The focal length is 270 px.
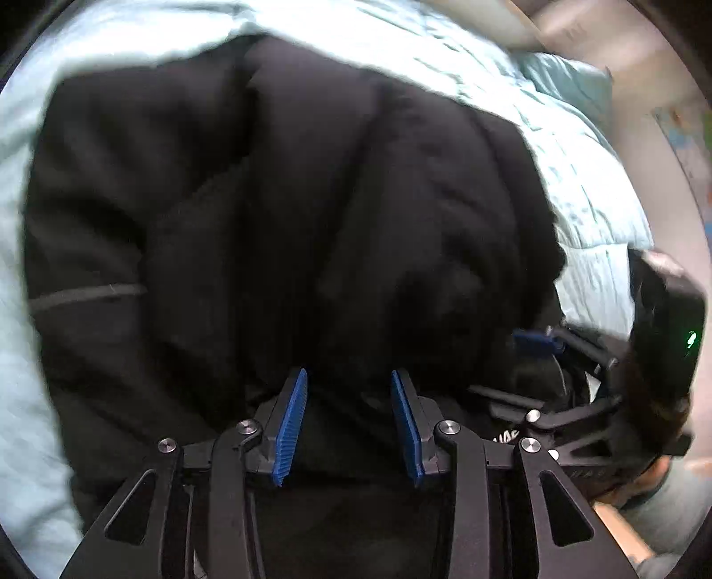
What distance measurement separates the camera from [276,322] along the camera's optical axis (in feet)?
0.40

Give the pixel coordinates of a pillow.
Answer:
[565,82]

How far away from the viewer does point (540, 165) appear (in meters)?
0.41

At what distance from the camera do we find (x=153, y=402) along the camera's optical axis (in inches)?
4.17

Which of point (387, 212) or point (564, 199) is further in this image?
point (564, 199)

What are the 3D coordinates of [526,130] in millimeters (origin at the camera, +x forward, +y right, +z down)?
(436, 398, -393)

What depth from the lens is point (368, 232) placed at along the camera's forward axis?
0.365ft

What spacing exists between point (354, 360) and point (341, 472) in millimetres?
66

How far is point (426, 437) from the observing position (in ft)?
0.24

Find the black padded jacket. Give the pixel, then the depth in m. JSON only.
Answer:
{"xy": [290, 213], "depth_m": 0.110}

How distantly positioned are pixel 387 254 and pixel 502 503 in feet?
0.33

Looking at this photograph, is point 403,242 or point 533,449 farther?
point 403,242

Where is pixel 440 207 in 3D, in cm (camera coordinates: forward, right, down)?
(11.4, 4.1, -4.3)

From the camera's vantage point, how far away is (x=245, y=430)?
2.88 inches

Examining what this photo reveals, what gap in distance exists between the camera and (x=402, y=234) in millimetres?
110

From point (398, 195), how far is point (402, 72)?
32.0 cm

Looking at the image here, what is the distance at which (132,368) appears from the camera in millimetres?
103

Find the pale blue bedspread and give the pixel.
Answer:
(577,187)

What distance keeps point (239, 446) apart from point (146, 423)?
80 millimetres

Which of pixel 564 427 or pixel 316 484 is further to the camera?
pixel 316 484
